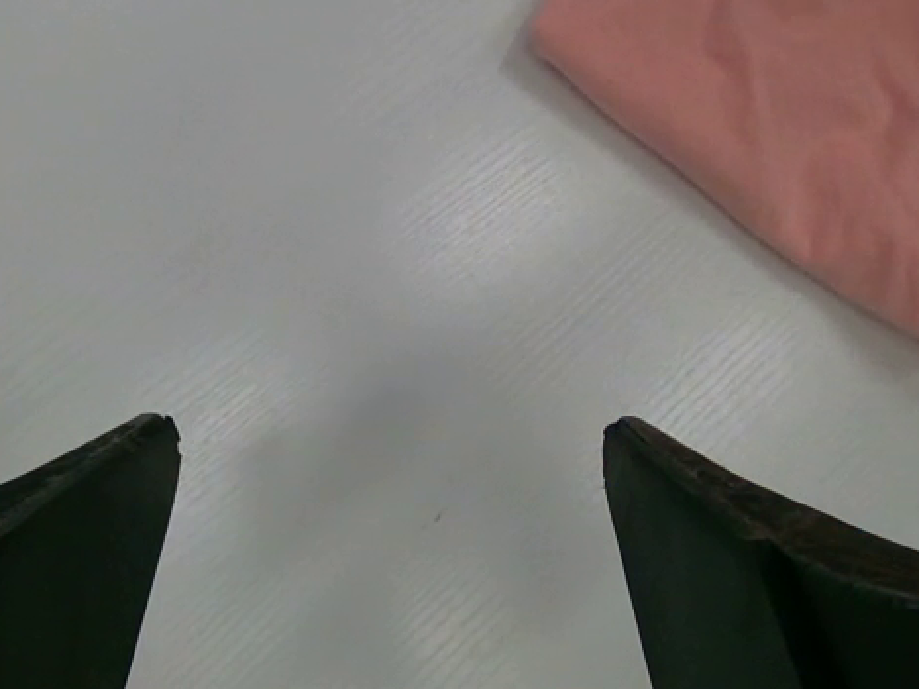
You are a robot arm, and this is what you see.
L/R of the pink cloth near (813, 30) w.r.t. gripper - Right
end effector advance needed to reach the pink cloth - 9 in
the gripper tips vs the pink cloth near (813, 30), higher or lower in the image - Lower
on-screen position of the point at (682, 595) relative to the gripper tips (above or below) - Below
